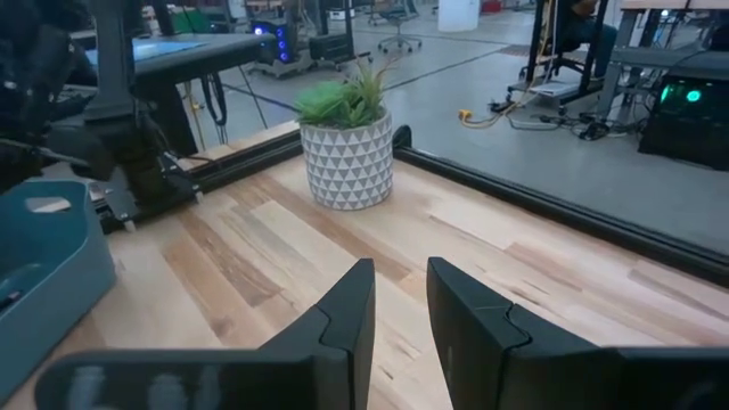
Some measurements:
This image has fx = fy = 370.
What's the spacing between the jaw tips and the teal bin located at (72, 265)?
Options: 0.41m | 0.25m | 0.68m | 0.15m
0.41m
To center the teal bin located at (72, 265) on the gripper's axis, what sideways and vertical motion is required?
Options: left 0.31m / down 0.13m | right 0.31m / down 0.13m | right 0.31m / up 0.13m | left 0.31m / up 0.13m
left 0.31m / down 0.13m
